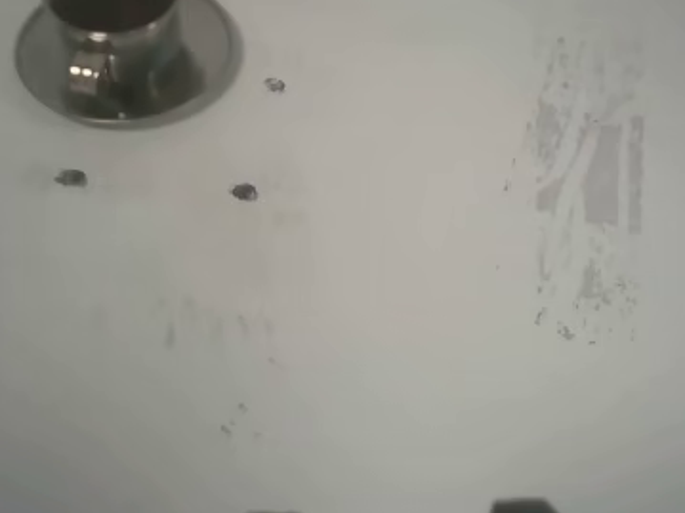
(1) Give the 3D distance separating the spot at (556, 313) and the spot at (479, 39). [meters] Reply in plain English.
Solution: The real-world distance between the spot at (556, 313) and the spot at (479, 39) is approximately 0.150 meters.
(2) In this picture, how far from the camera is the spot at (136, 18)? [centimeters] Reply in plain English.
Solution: The range from the camera to the spot at (136, 18) is 48.2 centimeters.
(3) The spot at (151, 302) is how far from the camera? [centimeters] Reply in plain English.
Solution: The spot at (151, 302) sits 42.5 centimeters from the camera.
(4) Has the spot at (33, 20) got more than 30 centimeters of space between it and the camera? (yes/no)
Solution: Yes.
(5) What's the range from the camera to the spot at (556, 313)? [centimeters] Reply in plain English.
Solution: The range from the camera to the spot at (556, 313) is 42.3 centimeters.
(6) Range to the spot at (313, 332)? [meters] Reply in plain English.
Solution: Seen from the camera, the spot at (313, 332) lies at a depth of 0.417 meters.
